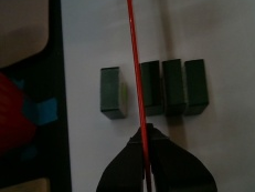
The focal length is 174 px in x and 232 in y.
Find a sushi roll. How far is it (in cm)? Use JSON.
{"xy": [166, 89], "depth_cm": 16.7}
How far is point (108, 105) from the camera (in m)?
0.17
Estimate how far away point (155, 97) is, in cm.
16.7
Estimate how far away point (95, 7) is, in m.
0.23
